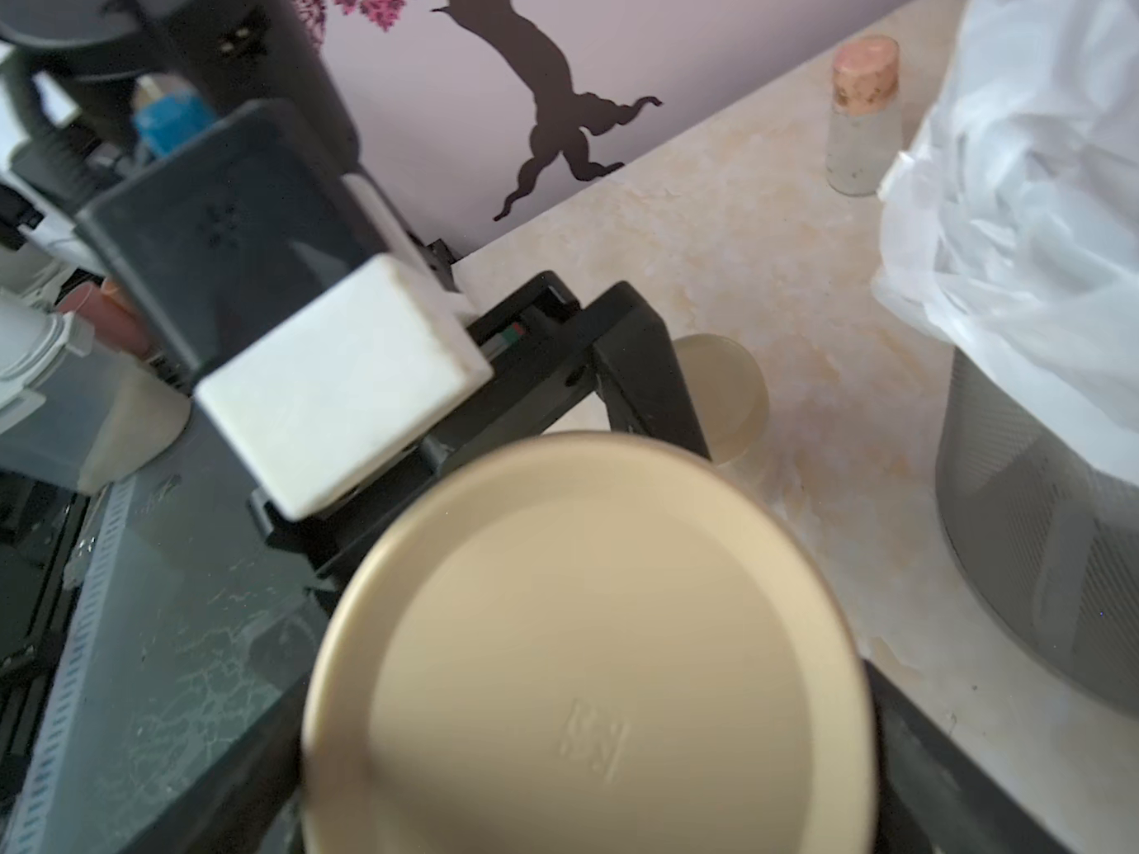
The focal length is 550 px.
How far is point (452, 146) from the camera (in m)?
0.670
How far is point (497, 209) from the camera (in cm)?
74.4
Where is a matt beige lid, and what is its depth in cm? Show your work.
Position in the image: (586, 719)
Endpoints: (317, 664), (859, 664)
Span in pixels = 859 - 317 = 542 px
True span ≈ 7.7 cm
Depth = focal length × true span / span in pixels = 550 × 7.7 / 542 = 7.8 cm
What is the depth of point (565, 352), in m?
0.146
